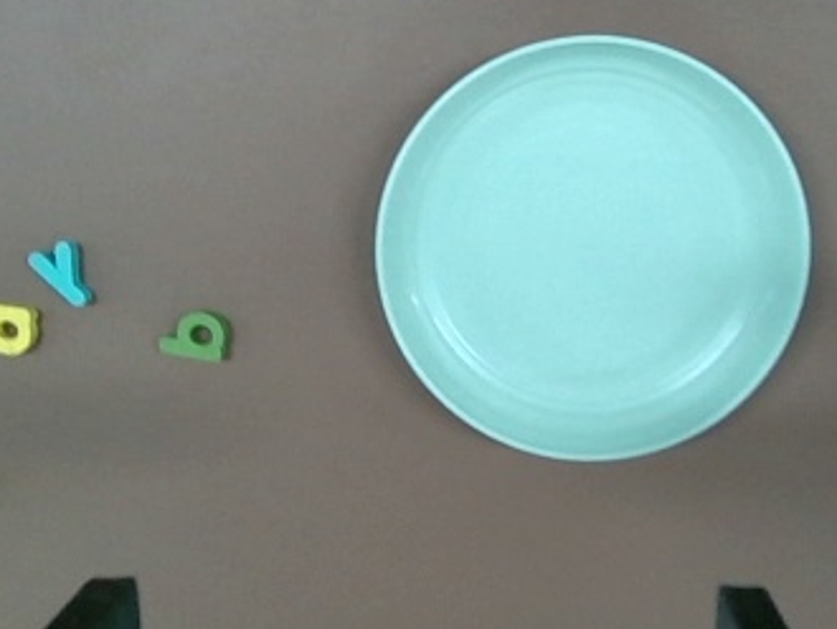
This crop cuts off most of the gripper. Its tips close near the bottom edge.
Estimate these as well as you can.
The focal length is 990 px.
tip-to-green plate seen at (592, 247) offset	6 cm right, then 2 cm up, then 31 cm forward
